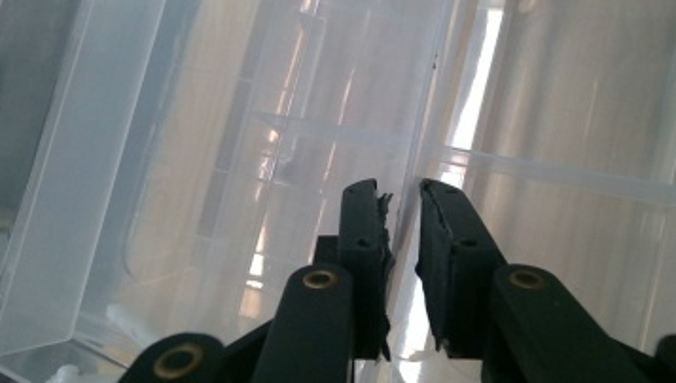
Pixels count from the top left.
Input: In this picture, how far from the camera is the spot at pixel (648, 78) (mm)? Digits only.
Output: 242
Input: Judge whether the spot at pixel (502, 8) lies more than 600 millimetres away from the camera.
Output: No
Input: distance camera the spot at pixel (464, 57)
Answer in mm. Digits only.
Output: 286
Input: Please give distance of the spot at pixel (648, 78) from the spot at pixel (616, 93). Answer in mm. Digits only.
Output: 20
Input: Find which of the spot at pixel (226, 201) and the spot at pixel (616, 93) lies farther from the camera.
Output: spot at pixel (226, 201)
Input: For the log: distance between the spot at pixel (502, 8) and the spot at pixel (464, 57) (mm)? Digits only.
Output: 42
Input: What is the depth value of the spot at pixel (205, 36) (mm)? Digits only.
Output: 372
